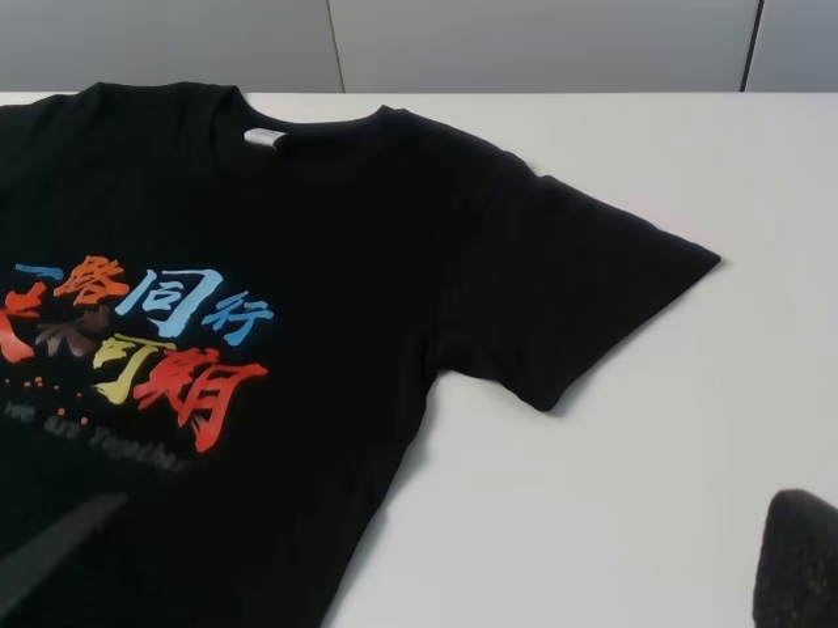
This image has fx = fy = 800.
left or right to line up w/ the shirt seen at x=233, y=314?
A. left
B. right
A. left
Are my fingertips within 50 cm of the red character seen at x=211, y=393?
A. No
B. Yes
B. Yes
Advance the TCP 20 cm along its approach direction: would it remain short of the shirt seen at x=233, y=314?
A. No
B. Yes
B. Yes
